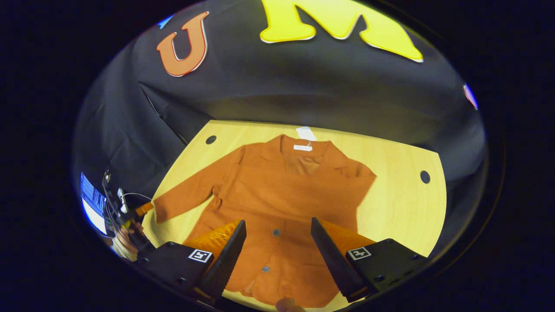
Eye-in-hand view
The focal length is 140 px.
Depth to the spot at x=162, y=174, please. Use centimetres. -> Its depth is about 72.3 centimeters.
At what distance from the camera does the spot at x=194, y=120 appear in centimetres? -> 63.9 centimeters from the camera.
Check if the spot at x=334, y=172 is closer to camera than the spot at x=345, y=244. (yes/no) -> no
